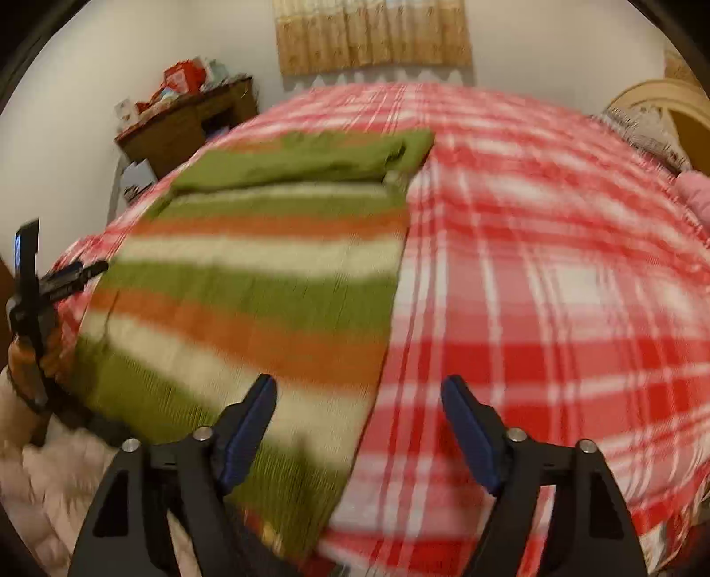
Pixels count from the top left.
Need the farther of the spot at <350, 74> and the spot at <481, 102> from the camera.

the spot at <350, 74>

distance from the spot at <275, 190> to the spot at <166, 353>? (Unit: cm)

approximately 22.3cm

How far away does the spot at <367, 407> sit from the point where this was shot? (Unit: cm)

approximately 14.2cm

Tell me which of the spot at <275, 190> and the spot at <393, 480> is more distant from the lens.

the spot at <275, 190>

